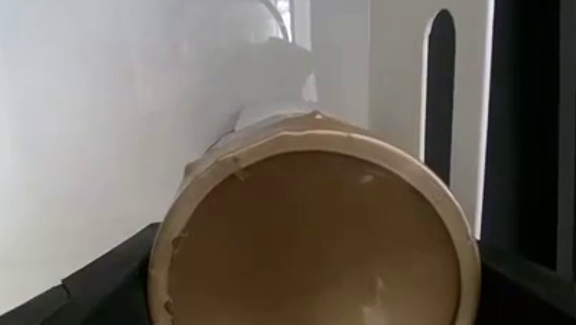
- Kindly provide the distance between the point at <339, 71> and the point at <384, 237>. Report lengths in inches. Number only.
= 4.4
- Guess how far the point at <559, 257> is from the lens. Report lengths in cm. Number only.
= 19.4
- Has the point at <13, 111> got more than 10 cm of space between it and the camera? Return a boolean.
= True
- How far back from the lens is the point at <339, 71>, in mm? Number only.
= 180
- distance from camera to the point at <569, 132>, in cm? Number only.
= 18.5
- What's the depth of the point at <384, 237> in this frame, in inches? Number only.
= 3.1
